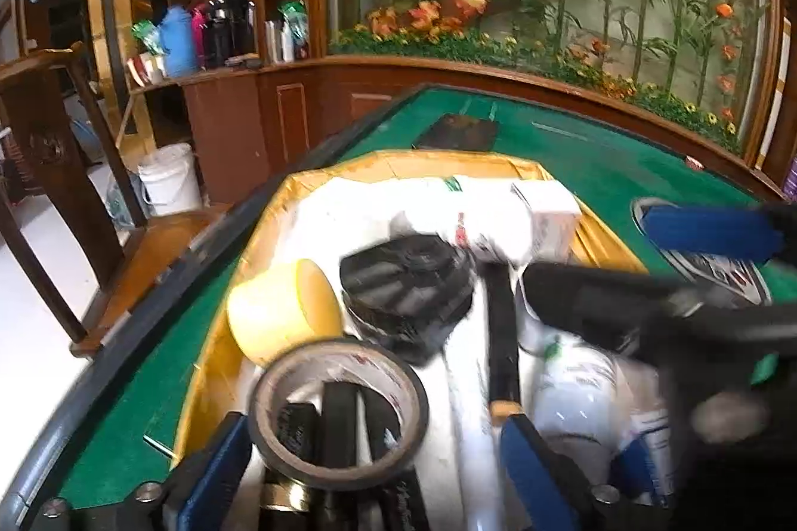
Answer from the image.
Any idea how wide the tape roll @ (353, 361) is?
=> 5.7 centimetres
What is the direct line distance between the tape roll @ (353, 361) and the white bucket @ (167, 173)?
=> 180.5 centimetres
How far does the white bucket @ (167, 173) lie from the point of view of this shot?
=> 146.0 centimetres
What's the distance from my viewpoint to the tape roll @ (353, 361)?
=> 13.1 centimetres
